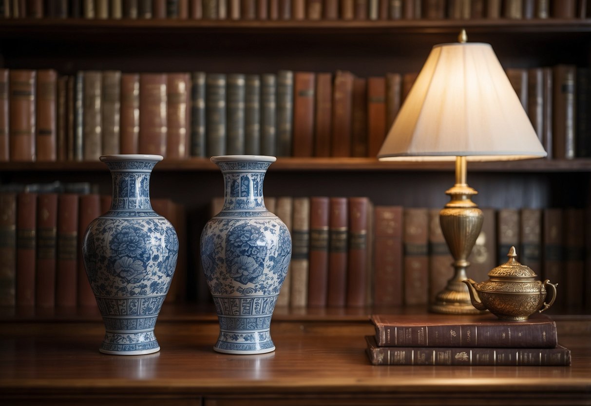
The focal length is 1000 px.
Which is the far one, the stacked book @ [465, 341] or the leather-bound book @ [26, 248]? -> leather-bound book
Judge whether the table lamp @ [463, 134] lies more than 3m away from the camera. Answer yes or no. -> no
